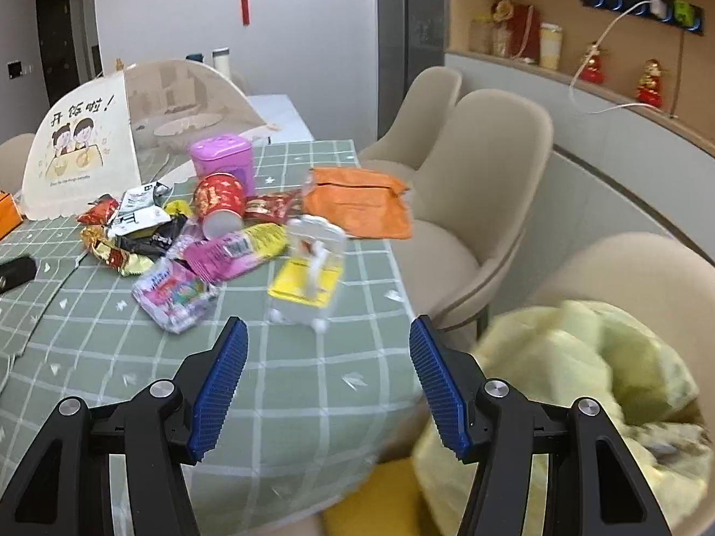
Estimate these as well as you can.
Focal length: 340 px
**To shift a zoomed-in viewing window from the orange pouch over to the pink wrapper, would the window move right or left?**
left

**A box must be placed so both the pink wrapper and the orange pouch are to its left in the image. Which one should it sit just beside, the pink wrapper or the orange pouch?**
the orange pouch

